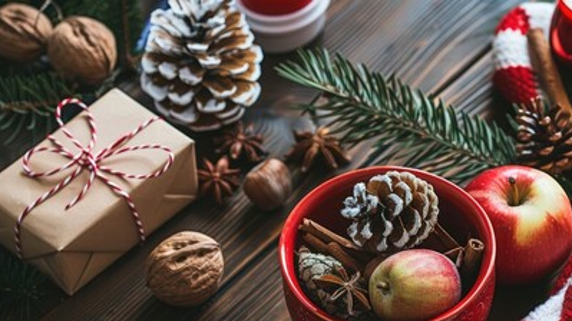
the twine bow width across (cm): 9
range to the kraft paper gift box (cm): 89
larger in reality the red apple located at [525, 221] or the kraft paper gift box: kraft paper gift box
